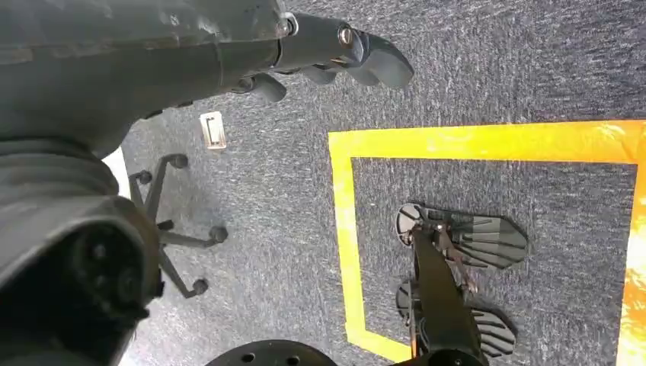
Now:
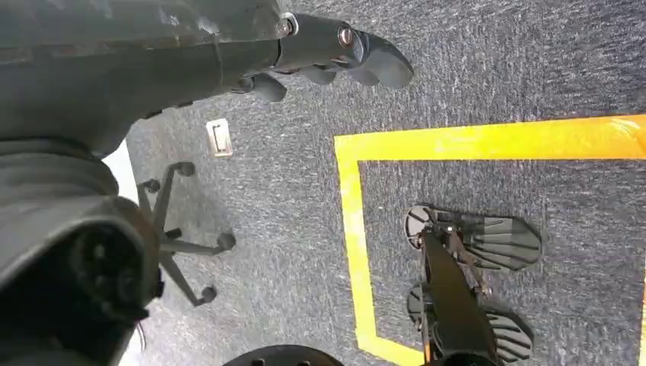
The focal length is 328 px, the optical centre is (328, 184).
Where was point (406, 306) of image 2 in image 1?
[395, 302]
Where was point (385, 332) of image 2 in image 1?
[373, 326]
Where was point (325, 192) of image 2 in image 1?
[318, 188]
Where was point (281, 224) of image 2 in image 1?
[273, 218]
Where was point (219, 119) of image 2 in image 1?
[213, 111]
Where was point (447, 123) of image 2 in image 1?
[440, 123]
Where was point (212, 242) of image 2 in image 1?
[204, 234]
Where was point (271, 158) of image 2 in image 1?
[265, 152]
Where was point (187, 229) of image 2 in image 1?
[178, 222]
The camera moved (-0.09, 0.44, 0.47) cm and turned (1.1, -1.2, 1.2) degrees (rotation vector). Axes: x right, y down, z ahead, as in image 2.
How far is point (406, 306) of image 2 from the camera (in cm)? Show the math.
Same point in image 1: (395, 302)
Lens distortion: small
Without the rotation = (395, 302) rotated by (-1.1, 1.2, -1.2) degrees = (405, 308)
Shift in y = 308 − 306 = 2 px, too small to triangulate
Depth ≈ 68.7 cm
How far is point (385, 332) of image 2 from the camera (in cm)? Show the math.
Same point in image 1: (373, 326)
Lens distortion: small
Without the rotation = (373, 326) rotated by (-1.1, 1.2, -1.2) degrees = (384, 333)
Shift in x = 384 − 385 = -1 px, too small to triangulate
Depth ≈ 73.9 cm
